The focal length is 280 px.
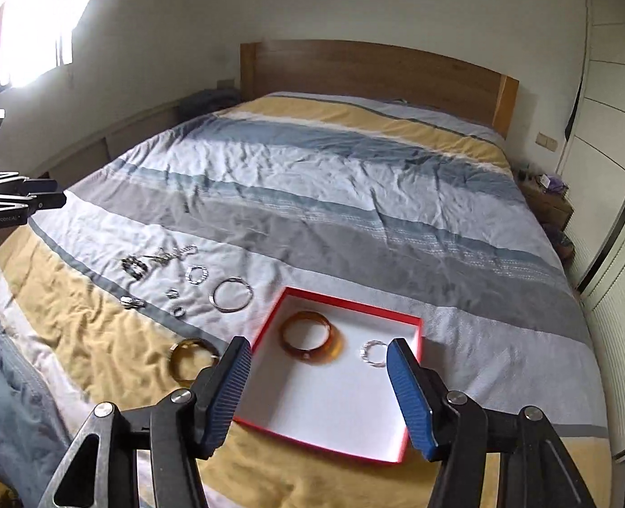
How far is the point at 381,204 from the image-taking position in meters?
0.683

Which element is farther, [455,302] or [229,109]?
[229,109]

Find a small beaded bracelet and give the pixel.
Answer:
(374,351)

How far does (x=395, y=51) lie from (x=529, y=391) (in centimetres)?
178.5

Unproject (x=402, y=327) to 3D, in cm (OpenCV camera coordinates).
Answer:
(12.8, 10.4, 37.3)

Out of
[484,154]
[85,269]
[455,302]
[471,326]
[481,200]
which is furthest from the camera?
[484,154]

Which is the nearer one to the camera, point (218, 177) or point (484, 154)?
point (218, 177)

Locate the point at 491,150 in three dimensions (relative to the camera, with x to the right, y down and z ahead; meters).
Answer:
(0.890, -0.536, 1.116)

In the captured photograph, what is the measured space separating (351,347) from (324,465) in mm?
169

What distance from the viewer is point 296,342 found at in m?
0.373

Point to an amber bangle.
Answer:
(311,337)

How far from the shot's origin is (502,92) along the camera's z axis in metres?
1.177

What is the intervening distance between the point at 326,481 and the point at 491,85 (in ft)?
6.327

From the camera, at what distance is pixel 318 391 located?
31.9 cm

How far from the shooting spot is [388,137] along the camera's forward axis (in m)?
1.176

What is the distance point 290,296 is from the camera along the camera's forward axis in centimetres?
41.1

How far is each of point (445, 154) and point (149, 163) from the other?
48.97 inches

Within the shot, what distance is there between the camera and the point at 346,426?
0.283 m

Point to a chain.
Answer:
(175, 253)

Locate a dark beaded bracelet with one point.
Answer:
(135, 265)

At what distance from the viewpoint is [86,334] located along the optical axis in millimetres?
343
